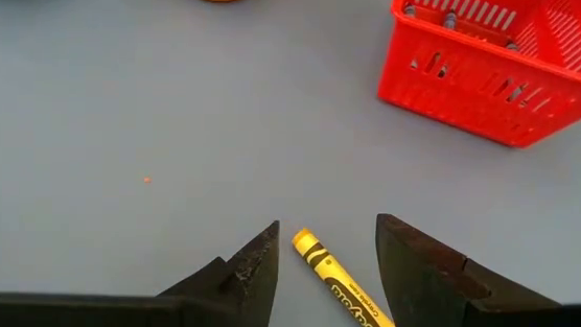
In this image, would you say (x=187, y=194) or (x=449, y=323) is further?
(x=187, y=194)

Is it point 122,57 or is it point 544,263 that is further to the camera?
point 122,57

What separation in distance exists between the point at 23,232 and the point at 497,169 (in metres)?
0.221

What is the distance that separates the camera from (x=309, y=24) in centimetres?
23.9

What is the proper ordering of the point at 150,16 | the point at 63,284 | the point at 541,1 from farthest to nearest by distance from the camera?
the point at 541,1, the point at 150,16, the point at 63,284

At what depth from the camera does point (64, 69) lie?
178mm

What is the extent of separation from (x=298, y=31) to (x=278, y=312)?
182mm

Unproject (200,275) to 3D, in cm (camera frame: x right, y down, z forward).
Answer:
(-1.8, 2.2, 6.5)

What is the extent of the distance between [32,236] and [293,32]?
0.185m

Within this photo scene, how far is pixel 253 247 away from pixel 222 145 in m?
0.092

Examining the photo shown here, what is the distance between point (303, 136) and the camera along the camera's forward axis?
17.5 cm

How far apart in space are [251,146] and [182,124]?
0.036 metres

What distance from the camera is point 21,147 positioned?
14.6cm

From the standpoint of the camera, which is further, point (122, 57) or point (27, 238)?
point (122, 57)

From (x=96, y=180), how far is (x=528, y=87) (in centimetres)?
19.9

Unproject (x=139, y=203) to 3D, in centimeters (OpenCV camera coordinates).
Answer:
(-6.2, 1.6, 13.9)

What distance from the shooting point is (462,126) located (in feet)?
0.633

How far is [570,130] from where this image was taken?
0.213m

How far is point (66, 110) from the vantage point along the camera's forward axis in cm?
16.2

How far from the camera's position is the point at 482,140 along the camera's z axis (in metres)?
0.194

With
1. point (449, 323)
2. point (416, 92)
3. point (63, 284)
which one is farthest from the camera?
point (416, 92)

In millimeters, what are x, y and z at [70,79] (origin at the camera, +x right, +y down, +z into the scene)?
(-114, -43, 175)

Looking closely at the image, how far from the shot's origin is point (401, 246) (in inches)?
3.28
